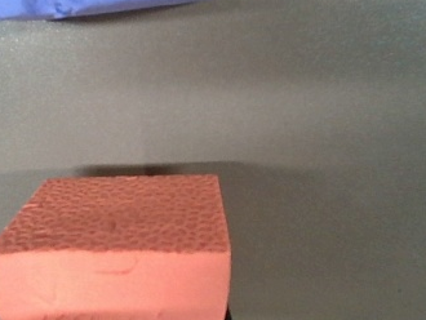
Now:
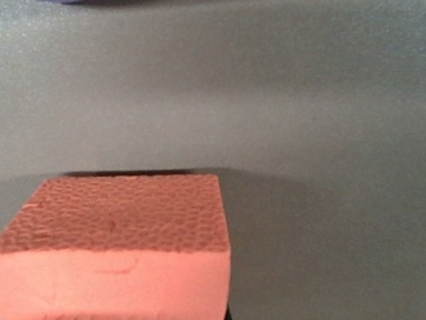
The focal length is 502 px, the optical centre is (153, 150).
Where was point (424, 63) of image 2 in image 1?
[387, 70]
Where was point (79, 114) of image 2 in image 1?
[65, 122]
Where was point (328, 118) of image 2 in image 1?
[299, 122]
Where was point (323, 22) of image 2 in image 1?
[291, 33]
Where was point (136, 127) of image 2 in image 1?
[118, 133]
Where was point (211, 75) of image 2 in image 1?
[187, 84]
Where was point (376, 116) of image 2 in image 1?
[344, 120]
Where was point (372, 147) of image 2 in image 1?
[341, 149]
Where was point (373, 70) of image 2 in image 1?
[340, 77]
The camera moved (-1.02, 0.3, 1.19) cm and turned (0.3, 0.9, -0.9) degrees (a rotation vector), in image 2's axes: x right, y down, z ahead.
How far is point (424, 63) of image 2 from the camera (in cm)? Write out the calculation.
Same point in image 1: (387, 70)
Lens distortion: small
Corrected for the turn = (387, 70) rotated by (-0.3, -0.9, 0.9) degrees = (378, 77)
Shift in x = 378 − 424 = -46 px
Pixels from centre = 378 − 153 = 225 px
Depth = (focal length × move right − pixels from centre × move ahead) / shift = (502 × (-1.02) − 225 × 1.19) / (-46) = (-512.04 − 267.75) / (-46) = -779.79 / (-46) = 17.0 cm
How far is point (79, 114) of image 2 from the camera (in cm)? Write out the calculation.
Same point in image 1: (65, 122)
Lens distortion: small
Corrected for the turn = (65, 122) rotated by (-0.3, -0.9, 0.9) degrees = (57, 123)
Shift in x = 57 − 79 = -22 px
Pixels from centre = 57 − 153 = -96 px
Depth = (focal length × move right − pixels from centre × move ahead) / shift = (502 × (-1.02) − (-96) × 1.19) / (-22) = (-512.04 − (-114.24)) / (-22) = -397.8 / (-22) = 18.1 cm
